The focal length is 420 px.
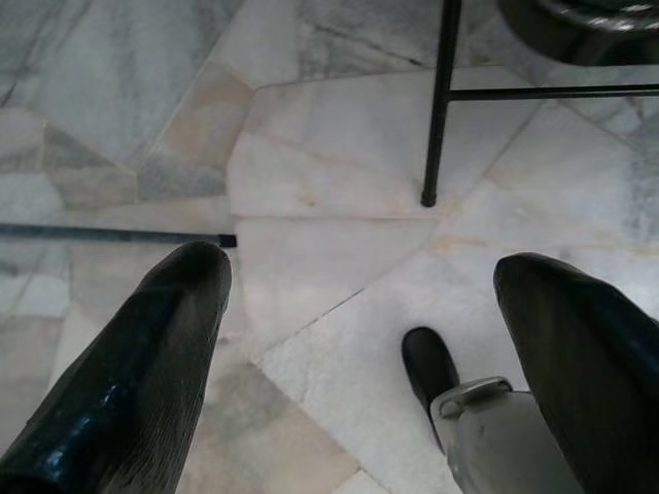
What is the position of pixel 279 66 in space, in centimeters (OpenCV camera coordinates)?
(-9.6, -31.8, 72.3)

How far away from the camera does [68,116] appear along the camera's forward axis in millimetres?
784

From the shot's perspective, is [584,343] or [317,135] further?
[317,135]

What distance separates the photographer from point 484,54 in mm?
678

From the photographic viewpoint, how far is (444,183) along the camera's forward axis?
25.85 inches

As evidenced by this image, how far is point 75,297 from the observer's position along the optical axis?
72.3 cm

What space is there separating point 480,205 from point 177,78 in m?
0.578

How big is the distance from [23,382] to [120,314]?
852 millimetres

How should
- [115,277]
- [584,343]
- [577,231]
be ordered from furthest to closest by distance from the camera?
[115,277] → [577,231] → [584,343]

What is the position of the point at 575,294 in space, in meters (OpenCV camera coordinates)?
(0.043, 0.008, 0.074)

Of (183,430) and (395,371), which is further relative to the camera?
(395,371)

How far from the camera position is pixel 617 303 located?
6.8cm

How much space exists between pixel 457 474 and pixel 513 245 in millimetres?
428

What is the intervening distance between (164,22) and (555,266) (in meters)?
0.897

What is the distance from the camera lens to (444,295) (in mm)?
638

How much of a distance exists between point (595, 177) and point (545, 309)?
2.189 feet

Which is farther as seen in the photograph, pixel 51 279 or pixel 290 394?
pixel 51 279

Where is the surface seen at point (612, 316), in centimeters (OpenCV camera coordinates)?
(4.5, 1.1, 6.6)

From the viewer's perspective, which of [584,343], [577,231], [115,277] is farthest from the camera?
[115,277]

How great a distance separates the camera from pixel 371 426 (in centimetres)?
62.7

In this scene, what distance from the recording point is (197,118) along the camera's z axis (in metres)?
0.734

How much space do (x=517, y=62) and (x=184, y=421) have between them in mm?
753

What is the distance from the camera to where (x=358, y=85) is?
0.698 meters
